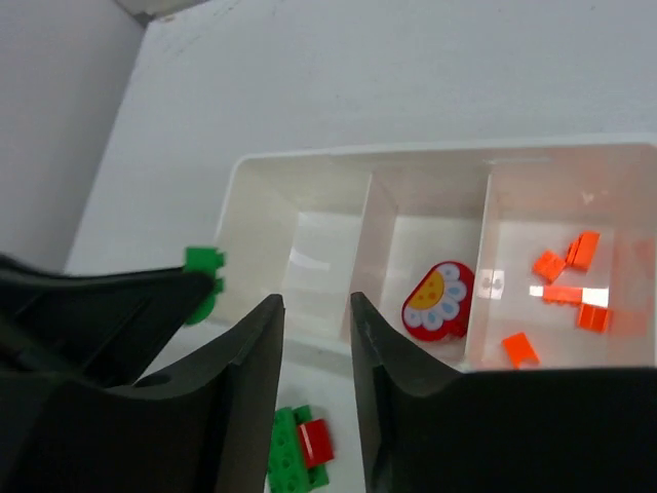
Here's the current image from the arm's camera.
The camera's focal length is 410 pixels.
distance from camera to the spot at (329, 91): 445 millimeters
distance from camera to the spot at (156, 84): 625 millimeters
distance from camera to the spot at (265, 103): 490 millimeters
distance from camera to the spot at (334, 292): 369 millimeters
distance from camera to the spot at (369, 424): 71 millimeters
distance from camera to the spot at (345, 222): 385 millimeters
